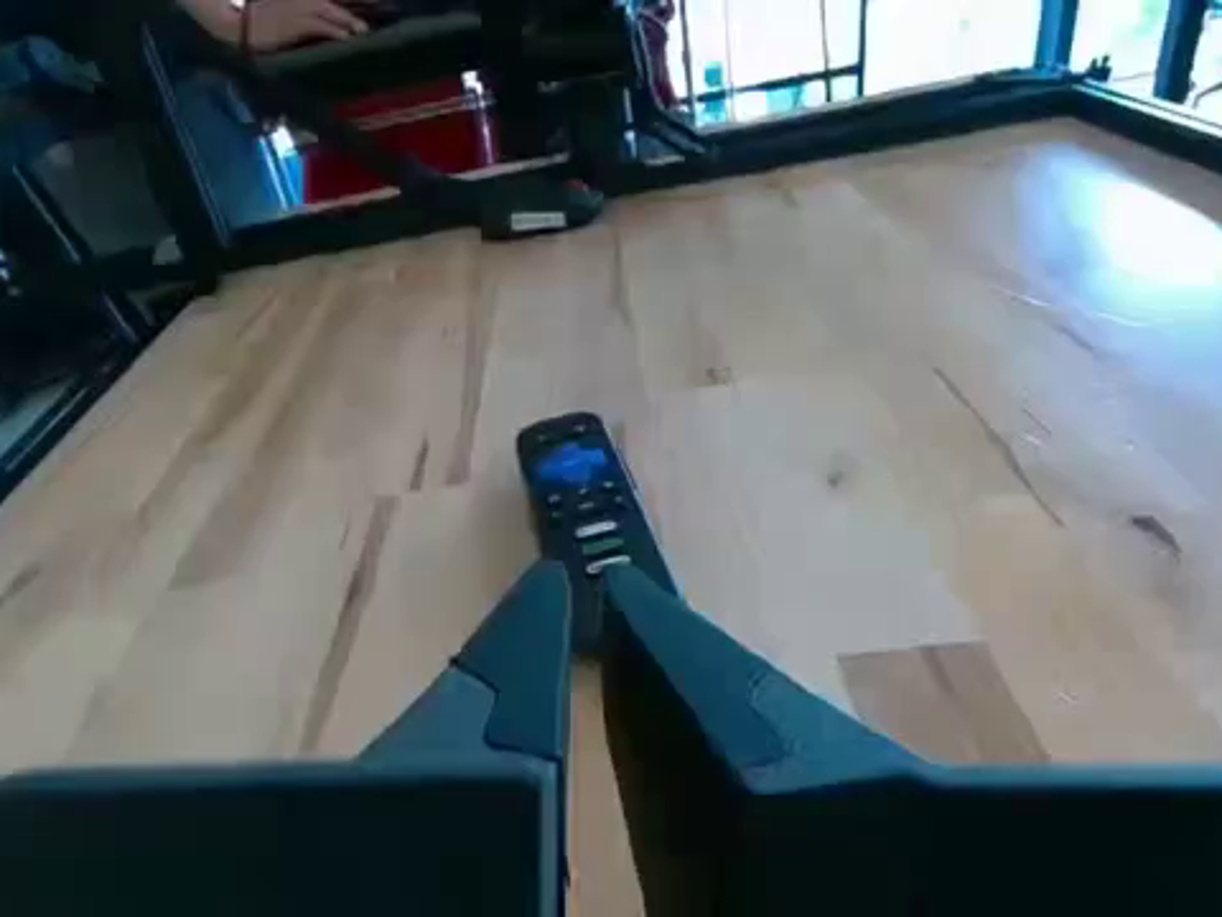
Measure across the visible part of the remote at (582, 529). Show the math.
Actual span ≈ 3.9 cm
Endpoints: (541, 544), (639, 509)
Apparent span = √((639 - 541)² + (544 - 509)²) = 104 px
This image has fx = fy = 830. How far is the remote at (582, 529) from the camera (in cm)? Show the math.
Distance = focal length × actual span / apparent span = 830 × 3.9 / 104 = 31.1 cm
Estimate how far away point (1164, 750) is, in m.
0.211
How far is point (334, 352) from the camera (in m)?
0.537
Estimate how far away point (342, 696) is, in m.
0.286
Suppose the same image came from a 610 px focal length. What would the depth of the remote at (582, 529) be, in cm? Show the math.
Distance = focal length × actual span / apparent span = 610 × 3.9 / 104 = 22.9 cm
